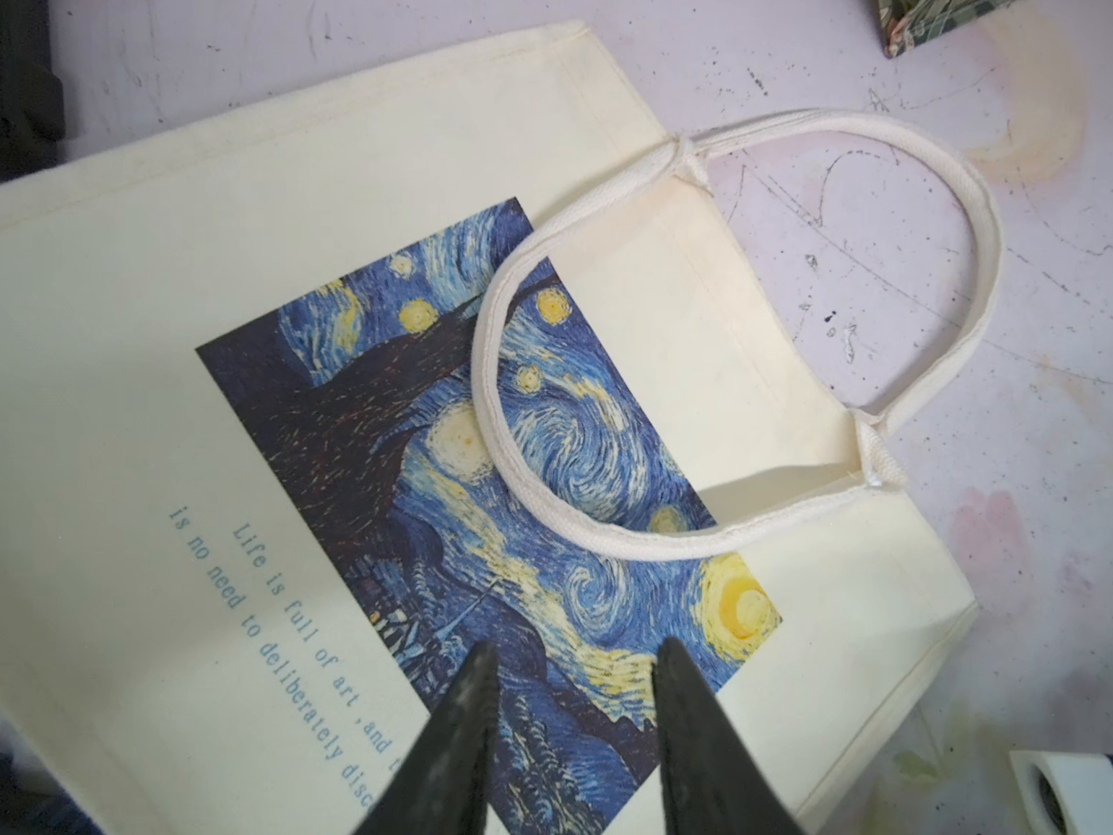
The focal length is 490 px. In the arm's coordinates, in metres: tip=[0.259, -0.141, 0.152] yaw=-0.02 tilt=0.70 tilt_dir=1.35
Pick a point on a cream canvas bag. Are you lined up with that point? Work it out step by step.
Cream canvas bag: pixel (118, 554)
Spot straight below the gripper: (534, 584)
Gap right in the image ~ -0.139 m
Gap up in the image ~ 0.015 m
Image right, in the arm's axes = (cos(yaw), sin(yaw)) = (cos(-0.02), sin(-0.02)) = (1.000, -0.020)
Image up, in the arm's axes = (-sin(yaw), cos(yaw)) = (0.020, 1.000)
Move = gap right * image right + gap up * image up = -0.139 * (1.000, -0.020) + 0.015 * (0.020, 1.000) = (-0.139, 0.018) m
New position = tip + move = (0.259, -0.141) + (-0.139, 0.018) = (0.120, -0.123) m
Distance to move = sqrt((-0.139)**2 + 0.018**2) = 0.140 m
Lined up (within 0.02 m)? 0.140 >= 0.02, so no
